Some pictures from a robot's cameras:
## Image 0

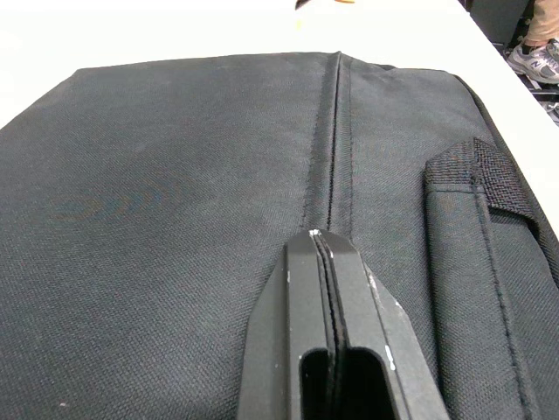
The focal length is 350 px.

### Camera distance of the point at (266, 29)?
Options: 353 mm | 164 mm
353 mm

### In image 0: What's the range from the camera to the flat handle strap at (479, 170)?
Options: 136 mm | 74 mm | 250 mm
136 mm

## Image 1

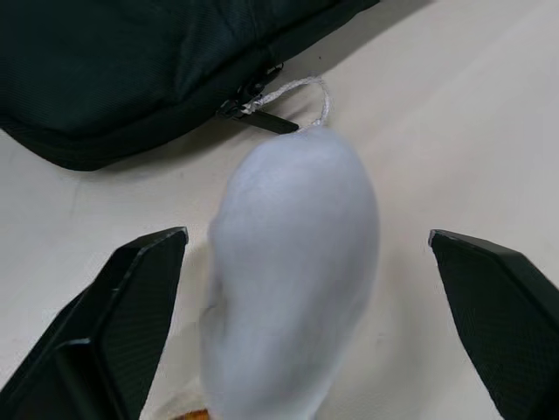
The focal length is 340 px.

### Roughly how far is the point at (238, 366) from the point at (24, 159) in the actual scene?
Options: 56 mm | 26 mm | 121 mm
121 mm

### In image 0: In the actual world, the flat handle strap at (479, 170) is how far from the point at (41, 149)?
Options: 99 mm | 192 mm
192 mm

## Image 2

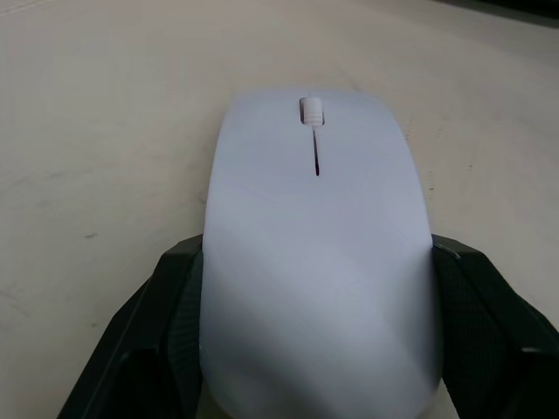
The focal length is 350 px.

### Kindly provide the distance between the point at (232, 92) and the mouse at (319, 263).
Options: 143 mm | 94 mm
94 mm

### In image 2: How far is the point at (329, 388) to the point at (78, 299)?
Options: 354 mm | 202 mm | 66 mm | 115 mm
66 mm

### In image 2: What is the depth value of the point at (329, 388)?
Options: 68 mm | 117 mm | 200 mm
68 mm

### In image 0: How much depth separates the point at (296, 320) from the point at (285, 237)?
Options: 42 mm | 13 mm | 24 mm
42 mm

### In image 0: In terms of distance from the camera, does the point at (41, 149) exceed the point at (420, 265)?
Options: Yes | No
Yes

